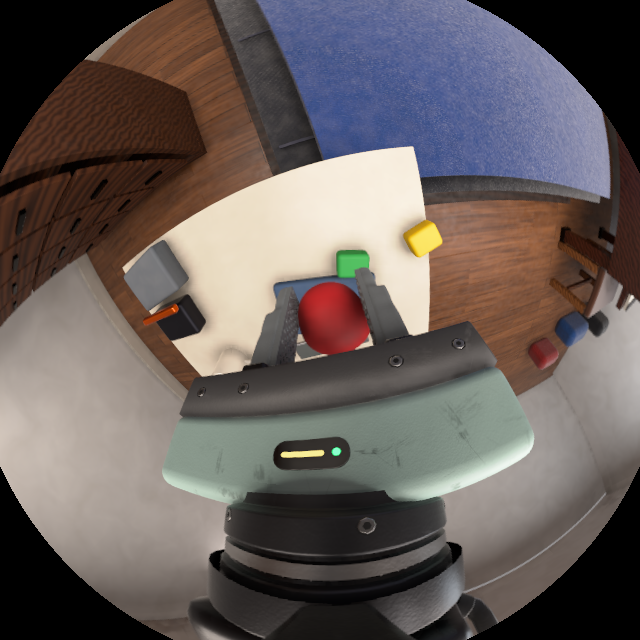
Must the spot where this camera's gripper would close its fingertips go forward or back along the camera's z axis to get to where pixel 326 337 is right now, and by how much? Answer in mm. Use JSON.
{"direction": "back", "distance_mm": 24}

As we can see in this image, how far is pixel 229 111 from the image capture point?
25.05 inches

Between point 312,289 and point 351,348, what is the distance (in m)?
0.05

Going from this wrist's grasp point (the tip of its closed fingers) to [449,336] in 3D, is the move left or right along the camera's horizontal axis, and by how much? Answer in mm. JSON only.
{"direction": "right", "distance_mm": 36}

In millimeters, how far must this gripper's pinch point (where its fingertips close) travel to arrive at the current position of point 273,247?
262

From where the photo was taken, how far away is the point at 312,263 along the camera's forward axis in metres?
0.39

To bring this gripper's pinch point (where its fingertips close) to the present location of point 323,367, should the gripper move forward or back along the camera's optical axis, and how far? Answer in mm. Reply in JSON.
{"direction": "back", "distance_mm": 86}

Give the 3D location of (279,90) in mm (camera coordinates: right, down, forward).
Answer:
(-110, -624, 324)

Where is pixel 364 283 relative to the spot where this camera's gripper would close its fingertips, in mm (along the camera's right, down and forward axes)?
(22, 0, -29)

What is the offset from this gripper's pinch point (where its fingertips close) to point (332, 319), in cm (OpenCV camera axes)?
(0.3, 2.2, -2.5)

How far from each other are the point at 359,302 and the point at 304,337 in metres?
0.04

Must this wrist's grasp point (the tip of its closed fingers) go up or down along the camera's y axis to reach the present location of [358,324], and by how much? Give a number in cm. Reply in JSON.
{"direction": "down", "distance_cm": 2.5}

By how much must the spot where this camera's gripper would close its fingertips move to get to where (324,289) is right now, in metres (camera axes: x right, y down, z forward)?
(-0.002, 0.003, -0.018)

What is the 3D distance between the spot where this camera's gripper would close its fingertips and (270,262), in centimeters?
27.2

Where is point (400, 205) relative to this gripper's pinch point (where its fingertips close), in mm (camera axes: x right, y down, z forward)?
(138, -180, 168)

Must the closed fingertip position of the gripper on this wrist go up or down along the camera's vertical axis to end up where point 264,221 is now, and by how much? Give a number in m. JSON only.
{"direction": "up", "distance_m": 0.152}

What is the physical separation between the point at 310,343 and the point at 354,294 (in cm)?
4.3

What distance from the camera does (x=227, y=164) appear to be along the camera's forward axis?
82.9cm

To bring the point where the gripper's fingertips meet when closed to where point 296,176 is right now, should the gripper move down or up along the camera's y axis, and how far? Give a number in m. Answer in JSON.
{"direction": "up", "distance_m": 0.214}

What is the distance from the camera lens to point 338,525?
24 mm
